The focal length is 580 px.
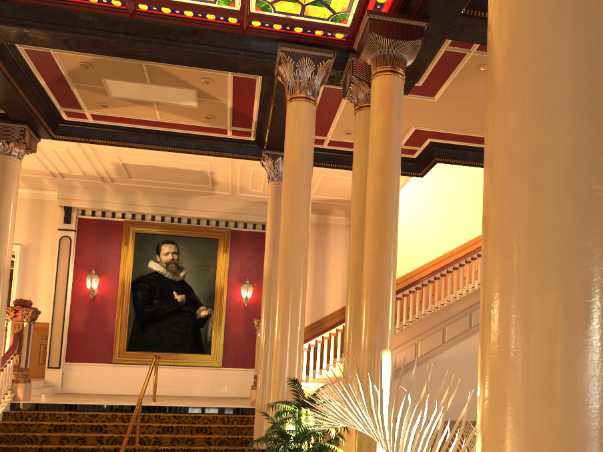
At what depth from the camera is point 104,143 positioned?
34.2ft

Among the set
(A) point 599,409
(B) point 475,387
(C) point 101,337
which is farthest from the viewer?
(C) point 101,337

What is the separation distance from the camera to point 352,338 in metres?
6.51

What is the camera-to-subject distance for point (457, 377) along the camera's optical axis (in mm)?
11116

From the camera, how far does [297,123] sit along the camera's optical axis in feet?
23.0

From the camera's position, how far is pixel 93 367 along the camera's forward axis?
13691 millimetres

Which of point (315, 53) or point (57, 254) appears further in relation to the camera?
point (57, 254)

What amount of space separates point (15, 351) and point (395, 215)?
7.37m

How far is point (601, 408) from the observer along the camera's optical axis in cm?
87

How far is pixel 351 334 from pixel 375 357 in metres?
0.92

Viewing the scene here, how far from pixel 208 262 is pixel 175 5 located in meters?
8.36

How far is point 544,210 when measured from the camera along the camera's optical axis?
100 centimetres

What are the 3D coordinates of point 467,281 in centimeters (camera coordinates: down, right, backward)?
(111, 339, -1156)

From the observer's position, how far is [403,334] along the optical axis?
11123 mm

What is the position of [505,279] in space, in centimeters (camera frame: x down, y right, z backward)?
(10, 37, -103)

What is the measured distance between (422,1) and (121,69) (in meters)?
4.30

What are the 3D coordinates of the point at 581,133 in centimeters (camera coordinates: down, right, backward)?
(-16, 48, -100)

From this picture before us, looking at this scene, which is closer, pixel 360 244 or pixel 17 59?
pixel 360 244

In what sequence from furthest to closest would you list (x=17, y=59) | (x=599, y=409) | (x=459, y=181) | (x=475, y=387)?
(x=459, y=181)
(x=475, y=387)
(x=17, y=59)
(x=599, y=409)

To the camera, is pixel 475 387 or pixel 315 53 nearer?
pixel 315 53

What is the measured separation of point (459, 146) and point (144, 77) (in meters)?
5.16

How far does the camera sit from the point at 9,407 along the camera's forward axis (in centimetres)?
976

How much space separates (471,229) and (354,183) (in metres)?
9.85
